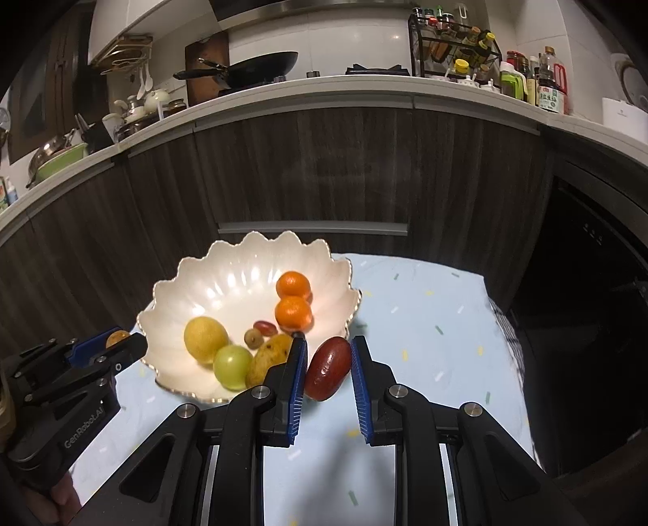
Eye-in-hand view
Q1. If a person carried the light blue cloth at column 426, row 318 to the red oval fruit at column 329, row 366, would they be moving it farther from the camera or closer to the camera?
A1. closer

Q2. Does the red oval fruit at column 329, row 366 measure wider than 3.2 centimeters?
A2. no

Q3. Horizontally speaking, does the light blue cloth at column 426, row 318 need to move left or right to be in the middle of the image?
A3. left

